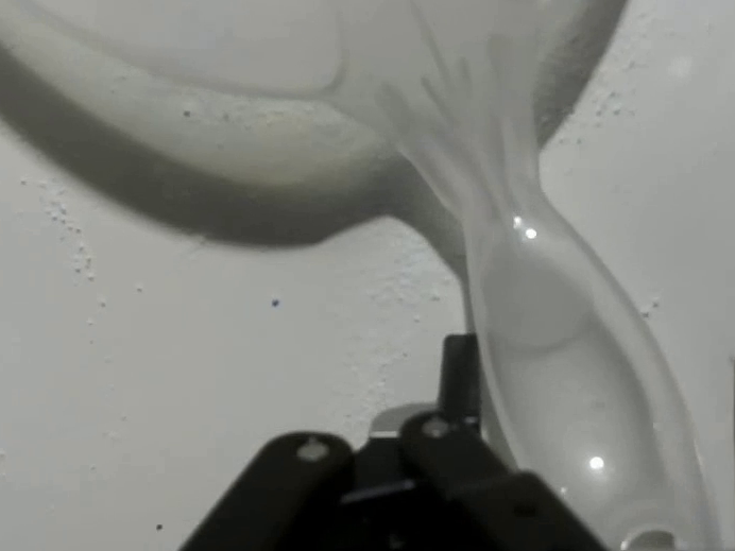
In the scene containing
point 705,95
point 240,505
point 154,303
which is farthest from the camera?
point 154,303

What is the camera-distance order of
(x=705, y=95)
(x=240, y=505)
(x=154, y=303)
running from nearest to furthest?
(x=240, y=505) < (x=705, y=95) < (x=154, y=303)

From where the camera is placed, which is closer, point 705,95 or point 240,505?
point 240,505

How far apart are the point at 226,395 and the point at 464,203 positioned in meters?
0.069

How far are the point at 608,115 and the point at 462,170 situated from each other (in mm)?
34

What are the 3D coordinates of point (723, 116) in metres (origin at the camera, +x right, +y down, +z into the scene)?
(0.076, -0.034, 0.158)

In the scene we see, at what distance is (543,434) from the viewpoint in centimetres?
16.6

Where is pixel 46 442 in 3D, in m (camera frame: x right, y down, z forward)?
(-0.072, 0.038, 0.188)

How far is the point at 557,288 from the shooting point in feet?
0.530

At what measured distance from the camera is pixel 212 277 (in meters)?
0.179

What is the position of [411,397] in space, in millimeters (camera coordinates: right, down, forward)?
(10, 27, 174)

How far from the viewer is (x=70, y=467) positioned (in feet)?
0.616

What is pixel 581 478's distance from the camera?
16.5 cm

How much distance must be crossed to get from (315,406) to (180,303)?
3.8 centimetres

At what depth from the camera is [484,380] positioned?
0.170m

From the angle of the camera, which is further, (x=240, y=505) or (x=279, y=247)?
(x=279, y=247)

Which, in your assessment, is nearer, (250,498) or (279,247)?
(250,498)

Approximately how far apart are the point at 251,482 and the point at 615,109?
0.107 meters

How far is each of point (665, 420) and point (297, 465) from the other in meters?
0.089

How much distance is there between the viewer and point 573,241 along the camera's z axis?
0.163m

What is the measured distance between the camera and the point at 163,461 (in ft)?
0.605

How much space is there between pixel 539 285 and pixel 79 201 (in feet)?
0.337

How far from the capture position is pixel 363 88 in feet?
0.548
